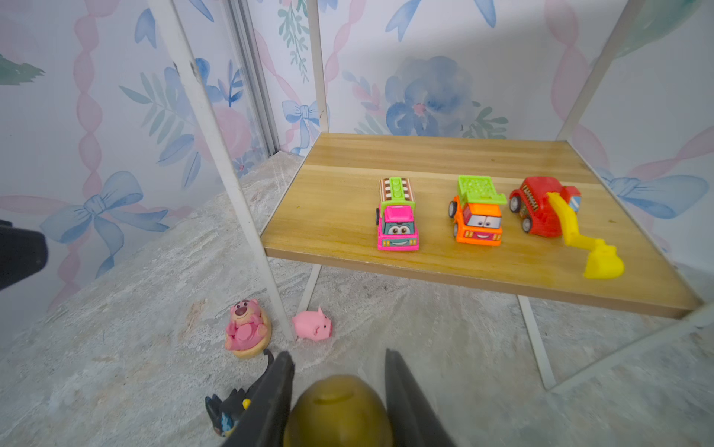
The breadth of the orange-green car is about 3.8 cm.
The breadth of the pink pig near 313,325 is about 4.3 cm.
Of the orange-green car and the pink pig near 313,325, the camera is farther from the pink pig.
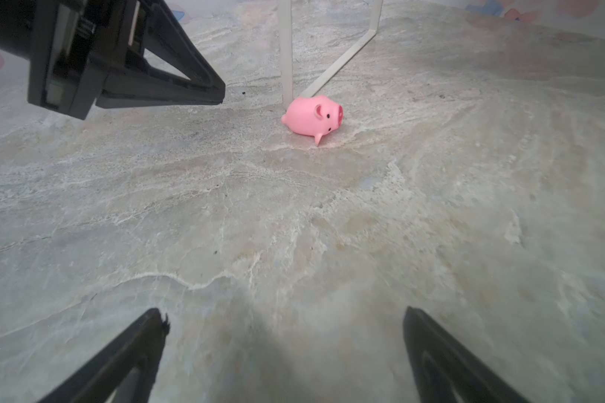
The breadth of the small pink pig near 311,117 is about 4.3 cm.
